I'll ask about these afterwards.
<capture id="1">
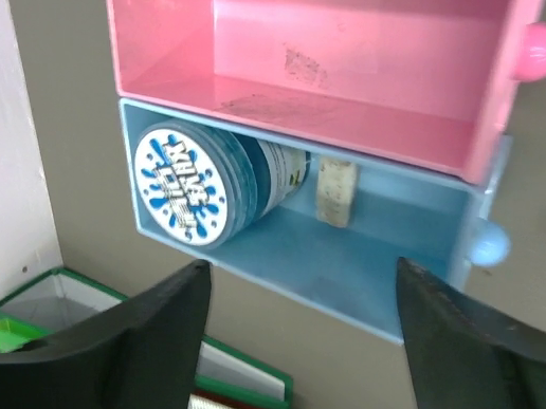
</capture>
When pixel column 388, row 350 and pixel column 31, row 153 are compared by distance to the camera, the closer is pixel column 388, row 350.
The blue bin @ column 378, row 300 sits one hundred seventy-four millimetres from the camera.
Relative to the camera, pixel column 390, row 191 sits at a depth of two hundred ten millimetres.
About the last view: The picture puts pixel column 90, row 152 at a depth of three hundred fifty-six millimetres.
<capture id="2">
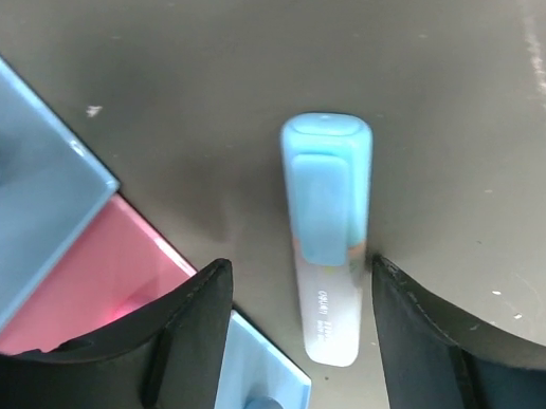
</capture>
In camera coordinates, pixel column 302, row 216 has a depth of one hundred twenty-four millimetres.
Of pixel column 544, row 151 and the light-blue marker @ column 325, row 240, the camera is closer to pixel column 544, row 151.
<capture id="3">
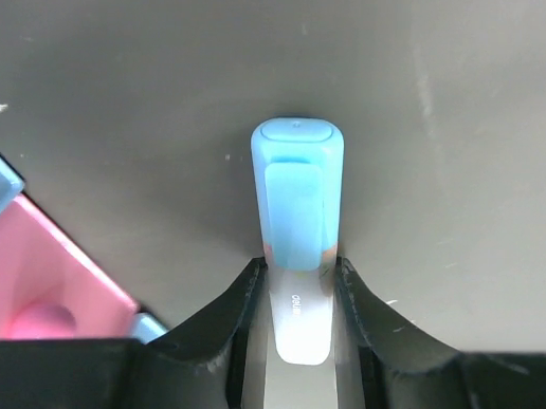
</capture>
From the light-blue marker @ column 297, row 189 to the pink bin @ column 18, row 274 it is one hundred three millimetres.
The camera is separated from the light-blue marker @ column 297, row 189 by one hundred nine millimetres.
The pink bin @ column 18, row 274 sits one hundred forty-four millimetres from the camera.
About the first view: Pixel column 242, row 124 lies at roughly one hundred sixty-seven millimetres from the camera.
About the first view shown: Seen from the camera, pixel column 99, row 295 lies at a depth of four hundred twenty millimetres.
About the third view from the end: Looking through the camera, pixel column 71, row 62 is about three hundred thirty millimetres away.
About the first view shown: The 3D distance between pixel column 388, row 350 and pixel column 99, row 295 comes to two hundred ninety-six millimetres.
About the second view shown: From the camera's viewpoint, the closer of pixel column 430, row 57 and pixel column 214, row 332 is pixel column 430, row 57.
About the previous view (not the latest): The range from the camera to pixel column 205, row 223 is one hundred fifty-six millimetres.
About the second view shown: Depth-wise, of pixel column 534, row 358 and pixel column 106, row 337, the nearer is pixel column 534, row 358.
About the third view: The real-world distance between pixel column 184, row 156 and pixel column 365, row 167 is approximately fifty-five millimetres.
